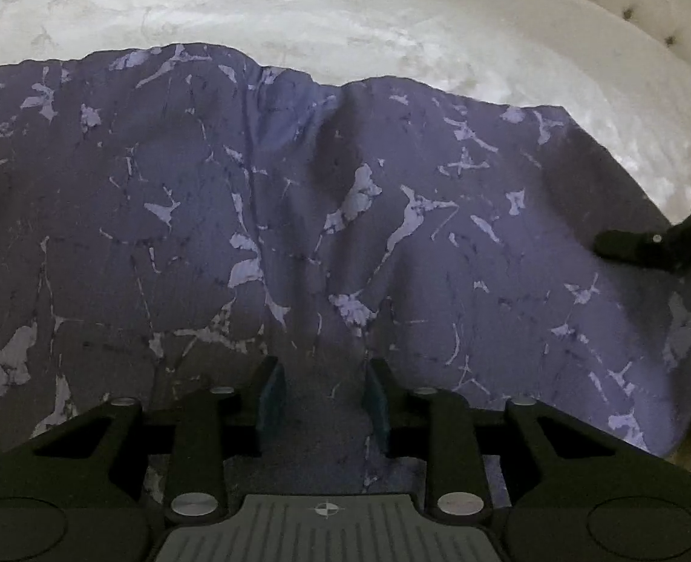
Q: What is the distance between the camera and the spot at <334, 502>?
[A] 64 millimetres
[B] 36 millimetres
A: A
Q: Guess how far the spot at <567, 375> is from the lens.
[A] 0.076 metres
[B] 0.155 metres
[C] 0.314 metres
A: B
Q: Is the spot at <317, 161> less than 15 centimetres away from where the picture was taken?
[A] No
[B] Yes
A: A
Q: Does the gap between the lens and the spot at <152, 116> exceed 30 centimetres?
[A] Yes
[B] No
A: B
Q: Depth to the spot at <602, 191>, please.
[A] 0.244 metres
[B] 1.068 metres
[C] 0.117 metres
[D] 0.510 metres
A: A
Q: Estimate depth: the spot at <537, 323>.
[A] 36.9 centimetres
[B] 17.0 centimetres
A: B
